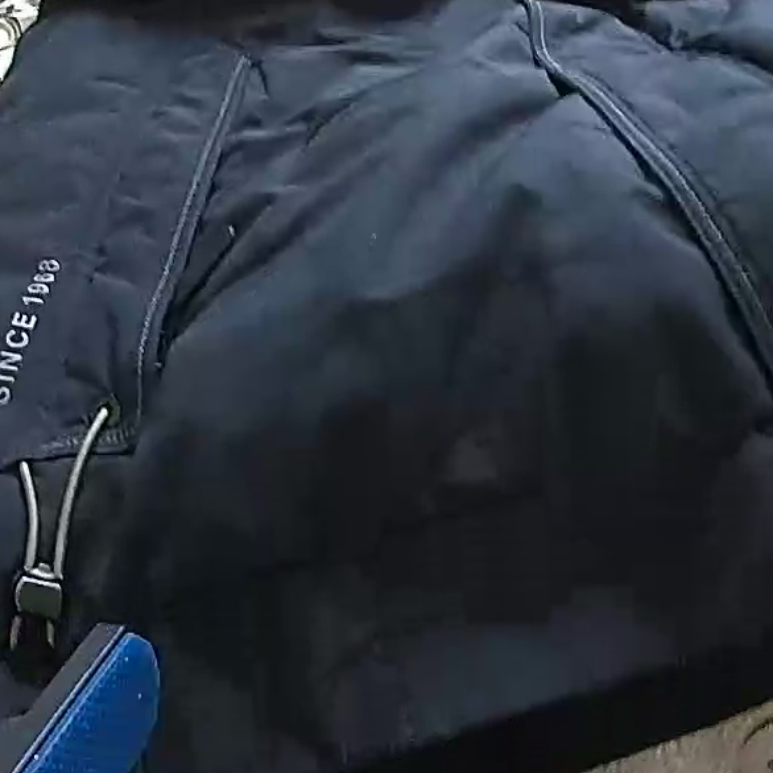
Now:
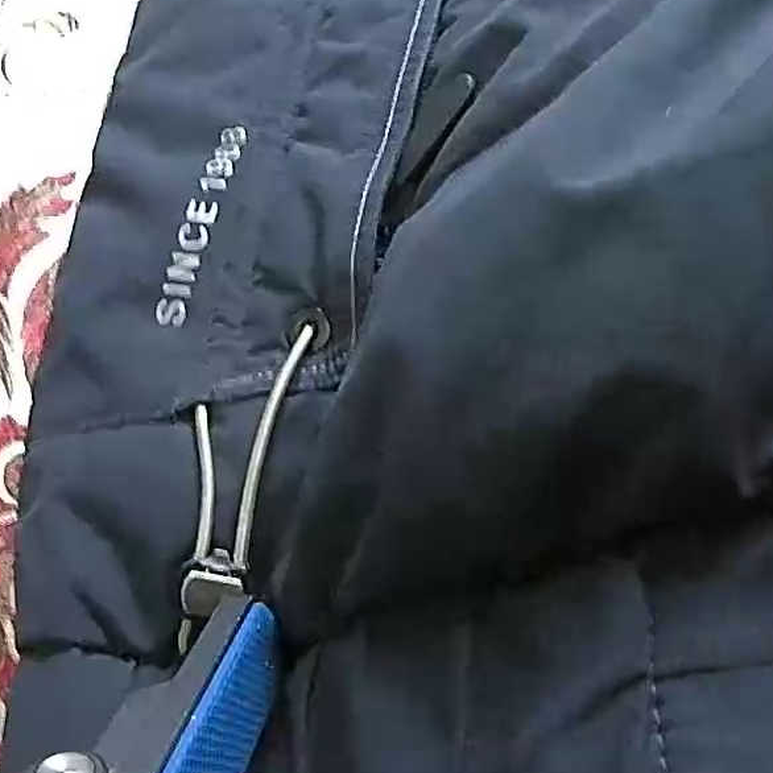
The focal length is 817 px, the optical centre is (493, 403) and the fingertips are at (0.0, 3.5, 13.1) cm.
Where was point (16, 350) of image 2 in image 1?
out of view
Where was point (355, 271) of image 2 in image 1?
[141, 368]
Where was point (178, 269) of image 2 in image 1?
[5, 363]
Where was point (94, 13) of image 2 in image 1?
out of view
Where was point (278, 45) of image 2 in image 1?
[86, 197]
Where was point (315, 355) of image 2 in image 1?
[110, 429]
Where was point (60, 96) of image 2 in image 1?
out of view
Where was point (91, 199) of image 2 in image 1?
out of view
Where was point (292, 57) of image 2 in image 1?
[96, 207]
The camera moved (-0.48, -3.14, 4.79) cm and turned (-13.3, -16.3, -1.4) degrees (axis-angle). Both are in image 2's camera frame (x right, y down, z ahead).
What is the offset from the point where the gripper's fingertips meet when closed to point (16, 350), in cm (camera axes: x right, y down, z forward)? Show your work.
In image 1: out of view, so can't triangulate
Depth ≈ 17.8 cm
Right of the camera ≈ -11.9 cm
Down from the camera ≈ -1.3 cm
Offset = (right, down, depth) - fingertips = (-11.9, -1.3, 17.8) - (0.0, 3.5, 13.1) = (-11.9, -4.8, 4.7) cm
Between the fingers? no
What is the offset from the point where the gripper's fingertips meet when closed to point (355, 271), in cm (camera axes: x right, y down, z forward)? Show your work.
In image 1: (141, 368)
Lens distortion: significant, but it mostly cancels in the depth
With the camera's turn undone = (141, 368) rotated by (13.3, 16.3, 1.4) degrees = (389, 176)
Disparity in y = 176 - 271 = -95 px
Pixels from centre = 176 - 403 = -227 px
Depth = (focal length · move down - pixels from centre · move ahead) / disparity = (817 · (-3.14) - (-227) · 4.79) / (-95) = (-2565.38 - (-1087.33)) / (-95) = -1478.05 / (-95) = 15.6 cm
Right of the camera = (x - centre x) · depth / focal length = (355 - 493) · 15.6 / 817 = -2.6 cm
Down from the camera = (y - centre y) · depth / focal length = (271 - 403) · 15.6 / 817 = -2.5 cm
Offset = (right, down, depth) - fingertips = (-2.6, -2.5, 15.6) - (0.0, 3.5, 13.1) = (-2.6, -6.0, 2.5) cm
Between the fingers? no
